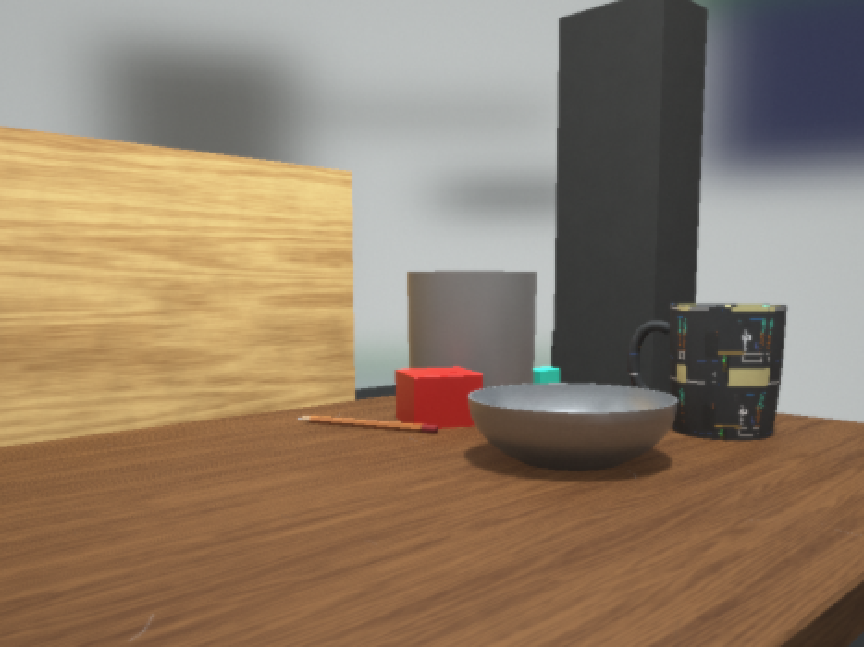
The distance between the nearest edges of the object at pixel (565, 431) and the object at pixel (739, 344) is 0.06 m.
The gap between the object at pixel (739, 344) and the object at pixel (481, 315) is 0.13 m.
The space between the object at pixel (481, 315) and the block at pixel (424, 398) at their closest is 0.01 m.
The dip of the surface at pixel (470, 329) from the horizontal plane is 89 degrees.
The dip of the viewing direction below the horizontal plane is 3 degrees.
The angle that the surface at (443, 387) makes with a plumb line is 1 degree.
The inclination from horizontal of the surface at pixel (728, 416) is 85 degrees.
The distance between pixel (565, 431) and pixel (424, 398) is 0.21 m.
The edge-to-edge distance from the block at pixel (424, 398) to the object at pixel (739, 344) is 0.13 m.
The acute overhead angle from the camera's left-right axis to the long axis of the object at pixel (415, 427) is 25 degrees.
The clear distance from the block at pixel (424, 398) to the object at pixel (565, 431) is 0.07 m.
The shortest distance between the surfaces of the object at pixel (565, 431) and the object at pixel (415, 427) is 0.07 m.
